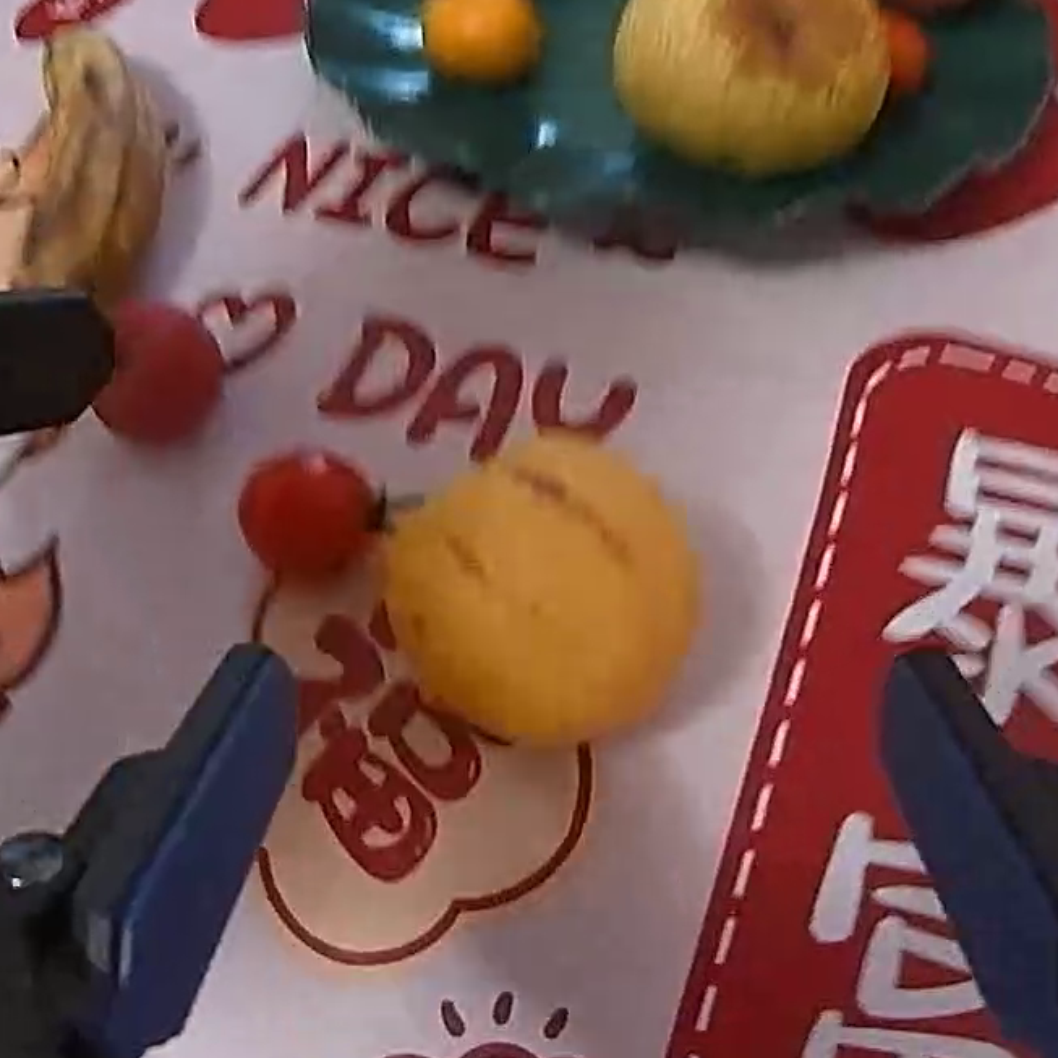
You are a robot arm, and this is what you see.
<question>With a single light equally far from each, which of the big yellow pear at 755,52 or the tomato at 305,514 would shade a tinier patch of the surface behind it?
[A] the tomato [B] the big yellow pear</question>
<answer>A</answer>
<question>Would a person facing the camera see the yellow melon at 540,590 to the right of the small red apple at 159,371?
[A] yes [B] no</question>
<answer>B</answer>
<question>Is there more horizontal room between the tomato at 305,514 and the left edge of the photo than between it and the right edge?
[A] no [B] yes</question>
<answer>A</answer>
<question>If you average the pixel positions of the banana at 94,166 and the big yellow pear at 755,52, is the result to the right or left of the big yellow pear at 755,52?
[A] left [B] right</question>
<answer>A</answer>
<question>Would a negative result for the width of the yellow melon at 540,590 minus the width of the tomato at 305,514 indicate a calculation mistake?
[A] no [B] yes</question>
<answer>B</answer>
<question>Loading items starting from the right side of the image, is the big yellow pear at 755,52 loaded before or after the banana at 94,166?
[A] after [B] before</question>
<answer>B</answer>
